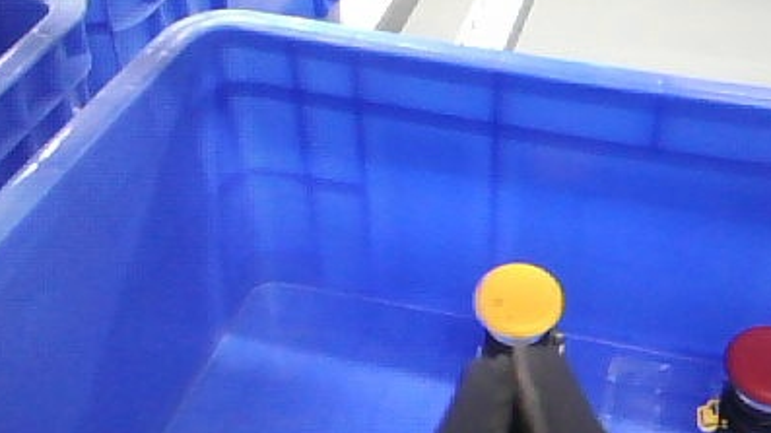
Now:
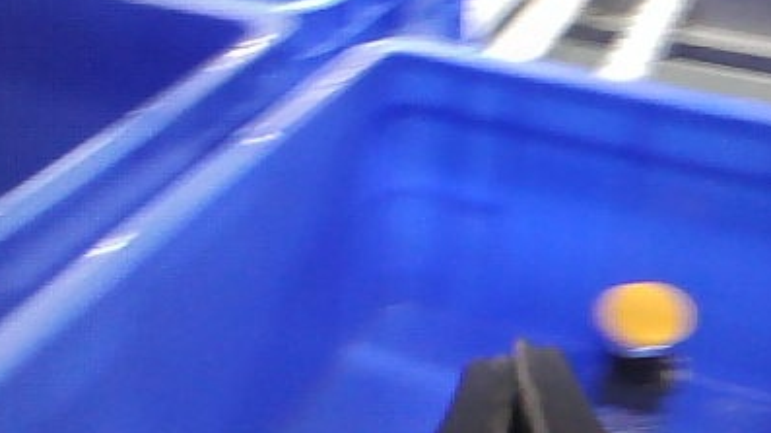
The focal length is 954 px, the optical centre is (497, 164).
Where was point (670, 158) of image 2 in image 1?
[537, 129]
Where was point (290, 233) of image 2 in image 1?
[109, 261]
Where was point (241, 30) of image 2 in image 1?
[41, 9]
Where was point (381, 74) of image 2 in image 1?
[202, 54]
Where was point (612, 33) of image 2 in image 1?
out of view
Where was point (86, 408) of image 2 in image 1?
out of view
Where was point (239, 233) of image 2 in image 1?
[36, 284]
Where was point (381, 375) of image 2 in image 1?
[249, 374]
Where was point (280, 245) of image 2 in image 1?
[97, 277]
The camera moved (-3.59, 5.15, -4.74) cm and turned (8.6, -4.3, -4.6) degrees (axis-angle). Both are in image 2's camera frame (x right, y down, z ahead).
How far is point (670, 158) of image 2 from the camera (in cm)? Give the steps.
Match in image 1: (537, 129)
Lens distortion: small
Without the rotation = (537, 129) rotated by (-8.6, 4.3, 4.6) degrees = (607, 279)
Disparity in y = 279 - 158 = 121 px
Pixels from centre = 279 - 164 = 115 px
Depth = (focal length × move down - pixels from centre × move ahead) / disparity = (954 × 5.15 - 115 × (-4.74)) / 121 = (4913.1 - (-545.1)) / 121 = 5458.2 / 121 = 45.1 cm
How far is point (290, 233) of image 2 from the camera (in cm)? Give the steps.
Match in image 1: (109, 261)
Lens distortion: small
Without the rotation = (109, 261) rotated by (-8.6, 4.3, 4.6) degrees = (170, 375)
Disparity in y = 375 - 233 = 142 px
Pixels from centre = 375 - 164 = 211 px
Depth = (focal length × move down - pixels from centre × move ahead) / disparity = (954 × 5.15 - 211 × (-4.74)) / 142 = (4913.1 - (-1000.14)) / 142 = 5913.24 / 142 = 41.6 cm
